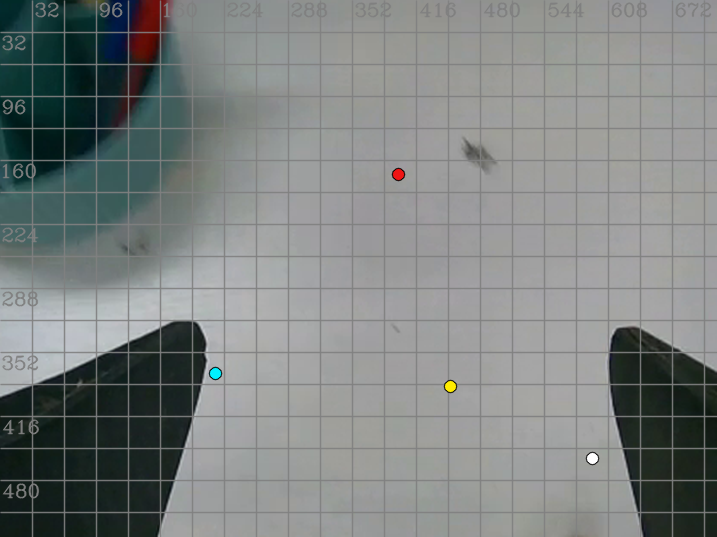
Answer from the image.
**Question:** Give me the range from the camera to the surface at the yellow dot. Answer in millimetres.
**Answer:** The surface at the yellow dot has a depth from the camera of 359 mm.

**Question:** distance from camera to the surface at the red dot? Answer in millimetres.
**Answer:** The estimated depth of the surface at the red dot from the camera is 387 mm.

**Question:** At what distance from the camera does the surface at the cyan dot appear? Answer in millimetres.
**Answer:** The camera is separated from the surface at the cyan dot by 348 mm.

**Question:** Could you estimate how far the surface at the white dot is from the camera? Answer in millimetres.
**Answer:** Judging by eye, the surface at the white dot is 357 mm from the camera.

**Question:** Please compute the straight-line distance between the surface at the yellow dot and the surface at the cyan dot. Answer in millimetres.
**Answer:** Straight-line distance, the surface at the yellow dot to the surface at the cyan dot: 122 mm.

